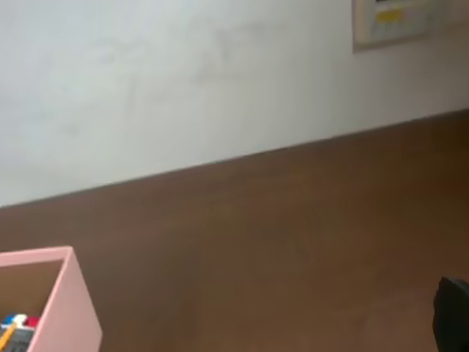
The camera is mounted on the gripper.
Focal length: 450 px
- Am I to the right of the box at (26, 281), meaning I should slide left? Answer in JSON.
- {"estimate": true}
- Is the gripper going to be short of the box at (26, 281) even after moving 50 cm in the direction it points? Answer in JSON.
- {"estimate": false}
